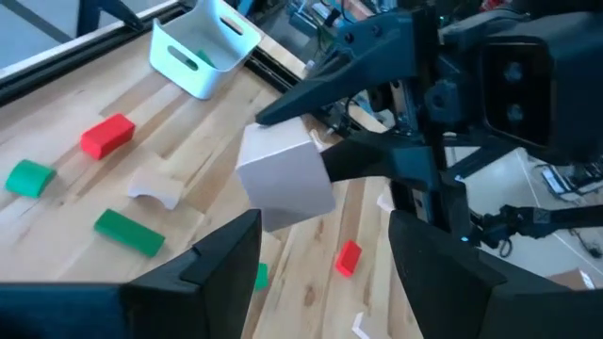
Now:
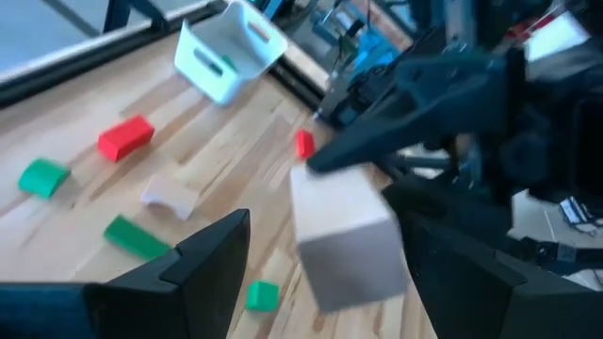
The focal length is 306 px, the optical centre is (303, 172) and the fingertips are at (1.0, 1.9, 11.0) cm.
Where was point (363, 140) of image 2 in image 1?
[303, 94]
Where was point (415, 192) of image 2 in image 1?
[362, 144]
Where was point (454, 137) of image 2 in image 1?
[392, 96]
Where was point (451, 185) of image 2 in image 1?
[393, 136]
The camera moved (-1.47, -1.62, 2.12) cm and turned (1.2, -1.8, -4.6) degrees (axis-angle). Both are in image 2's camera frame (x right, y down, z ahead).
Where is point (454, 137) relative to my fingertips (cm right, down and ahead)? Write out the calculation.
Same point in image 1: (392, 96)
Lens distortion: small
With the camera's turn undone = (392, 96) rotated by (-1.2, 1.8, 4.6) degrees = (408, 110)
Parallax in x = 408 - 454 = -46 px
Pixels from centre = 408 - 303 = 105 px
Depth = (focal length × move right - pixels from centre × move ahead) / parallax = (306 × (-1.47) - 105 × 2.12) / (-46) = (-449.82 - 222.6) / (-46) = -672.42 / (-46) = 14.6 cm
Right of the camera = (x - centre x) × depth / focal length = (454 - 303) × 14.6 / 306 = 7.2 cm
Down from the camera = (y - centre y) × depth / focal length = (137 - 172) × 14.6 / 306 = -1.7 cm
Offset = (right, down, depth) - fingertips = (7.2, -1.7, 14.6) - (1.0, 1.9, 11.0) = (6.2, -3.6, 3.6) cm
If I closed now, would that point be between the fingertips? no
